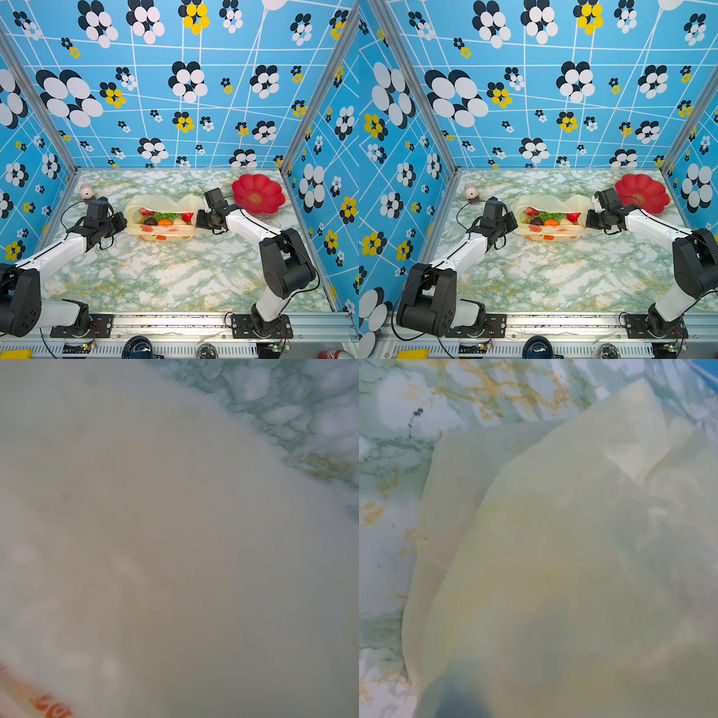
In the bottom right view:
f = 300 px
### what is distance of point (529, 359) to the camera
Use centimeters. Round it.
about 26 cm

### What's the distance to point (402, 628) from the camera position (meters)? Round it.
about 0.17 m

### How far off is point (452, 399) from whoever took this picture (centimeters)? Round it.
about 20 cm

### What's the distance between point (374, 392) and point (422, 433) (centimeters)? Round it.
about 4 cm

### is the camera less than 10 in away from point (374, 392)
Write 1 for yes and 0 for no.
1

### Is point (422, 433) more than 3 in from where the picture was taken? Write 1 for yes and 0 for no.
1

